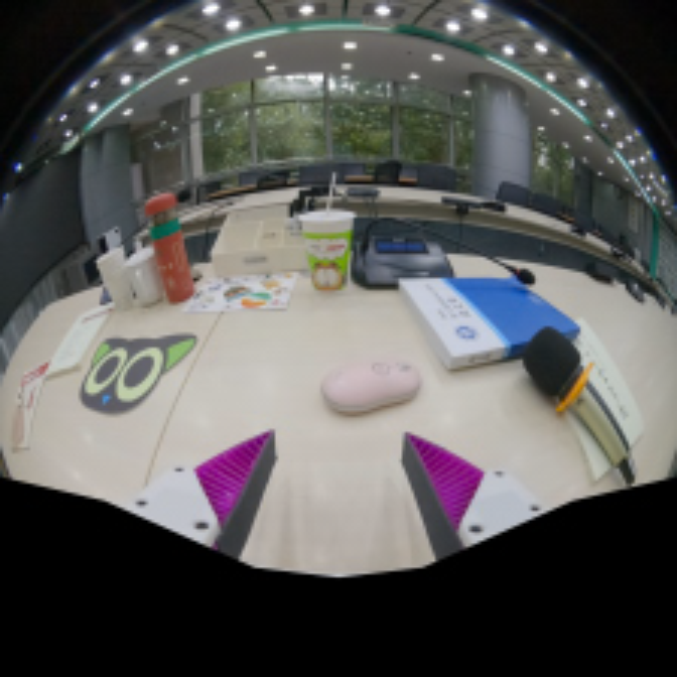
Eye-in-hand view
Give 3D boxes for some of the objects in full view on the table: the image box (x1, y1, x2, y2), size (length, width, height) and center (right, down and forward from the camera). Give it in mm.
pink computer mouse: [320, 360, 420, 414]; [99, 44, 31]; [34, 51, 264] mm

